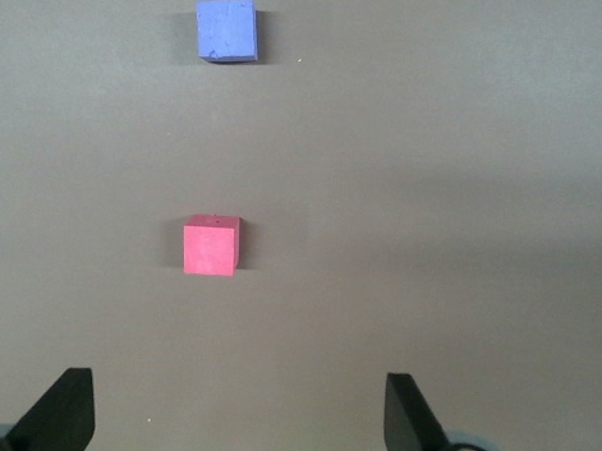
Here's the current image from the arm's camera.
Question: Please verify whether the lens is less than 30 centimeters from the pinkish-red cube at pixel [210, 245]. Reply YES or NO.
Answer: NO

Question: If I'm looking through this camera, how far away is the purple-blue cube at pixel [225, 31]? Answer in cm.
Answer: The camera is 52.6 centimeters from the purple-blue cube at pixel [225, 31].

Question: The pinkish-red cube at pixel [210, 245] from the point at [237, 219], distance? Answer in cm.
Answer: It's about 6.1 centimeters.

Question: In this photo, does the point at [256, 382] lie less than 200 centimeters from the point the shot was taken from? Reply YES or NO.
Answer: YES

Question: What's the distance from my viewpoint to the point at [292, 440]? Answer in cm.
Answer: Somewhere near 71.0 centimeters.

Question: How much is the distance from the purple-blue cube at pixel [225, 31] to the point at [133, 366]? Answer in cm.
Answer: I get 45.8 centimeters.

